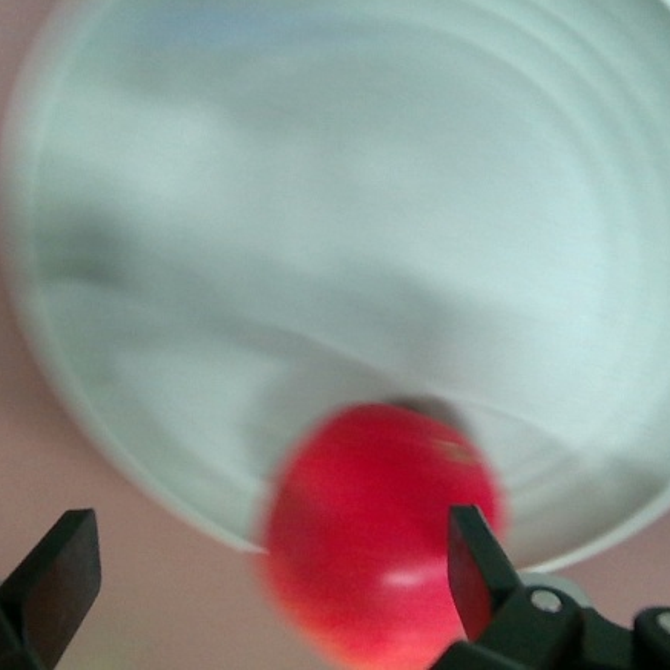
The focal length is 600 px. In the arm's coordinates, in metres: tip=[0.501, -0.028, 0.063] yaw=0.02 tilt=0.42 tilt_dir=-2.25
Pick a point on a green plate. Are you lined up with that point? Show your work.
Green plate: pixel (433, 164)
Going straight down, the gripper lands at: (283, 498)
Gap right in the image ~ 0.032 m
Gap up in the image ~ 0.087 m
Image right, in the arm's axes = (cos(yaw), sin(yaw)) = (cos(0.02), sin(0.02)) = (1.000, 0.020)
Image up, in the arm's axes = (-sin(yaw), cos(yaw)) = (-0.020, 1.000)
Move = gap right * image right + gap up * image up = 0.032 * (1.000, 0.020) + 0.087 * (-0.020, 1.000) = (0.030, 0.088) m
Goal = tip + move = (0.501, -0.028) + (0.030, 0.088) = (0.531, 0.060) m
Distance to move = sqrt(0.030**2 + 0.088**2) = 0.093 m
Lined up (within 0.02 m)? 0.093 >= 0.02, so no
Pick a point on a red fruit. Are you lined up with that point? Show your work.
Red fruit: pixel (380, 526)
Going straight down, the gripper lands at: (283, 498)
Gap right in the image ~ 0.029 m
Gap up in the image ~ 0.005 m (measured in the arm's xy plane; from this camera angle, the point appears below the landing spot)
Image right, in the arm's axes = (cos(yaw), sin(yaw)) = (cos(0.02), sin(0.02)) = (1.000, 0.020)
Image up, in the arm's axes = (-sin(yaw), cos(yaw)) = (-0.020, 1.000)
Move = gap right * image right + gap up * image up = 0.029 * (1.000, 0.020) + 0.005 * (-0.020, 1.000) = (0.029, 0.006) m
Goal = tip + move = (0.501, -0.028) + (0.029, 0.006) = (0.530, -0.022) m
Distance to move = sqrt(0.029**2 + 0.006**2) = 0.030 m
Lined up (within 0.02 m)? 0.030 >= 0.02, so no
